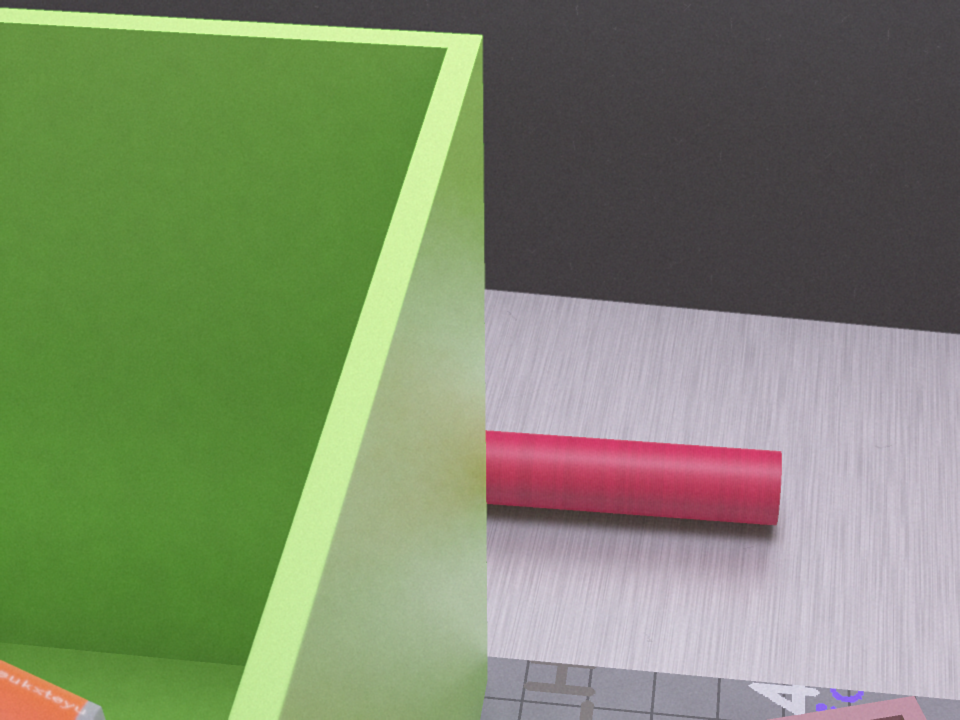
which of the spot at pixel x=283, y=498 and the spot at pixel x=667, y=175 does the camera see from farther away It would be the spot at pixel x=667, y=175.
So how far away from us is the spot at pixel x=359, y=258 in this picture? It's about 49.8 cm away.
Report the depth value at the spot at pixel x=8, y=645. Maybe 60.3 cm.
How far back from the lens is the spot at pixel x=812, y=82? The depth is 84.0 cm.
